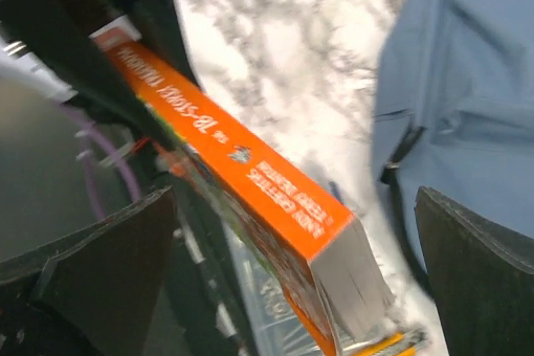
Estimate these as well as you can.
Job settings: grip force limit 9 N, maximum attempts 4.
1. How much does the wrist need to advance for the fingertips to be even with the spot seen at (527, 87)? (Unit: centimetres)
20.3 cm
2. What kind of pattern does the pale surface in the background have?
It has a marbled pattern of white with grey and brownish patches.
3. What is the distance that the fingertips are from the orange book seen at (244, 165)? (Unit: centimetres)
2.5 cm
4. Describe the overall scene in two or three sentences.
A thick book with an orange spine sits in the middle of the view, above a pale mottled surface. Blue-grey fabric with a dark cord or strap lies to the right, while dark material and a purple cord or cable are on the left. Dark gripper fingers reach in from both lower sides.
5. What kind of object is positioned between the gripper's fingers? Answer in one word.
Book
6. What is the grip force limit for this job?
The grip force limit is 9 N.
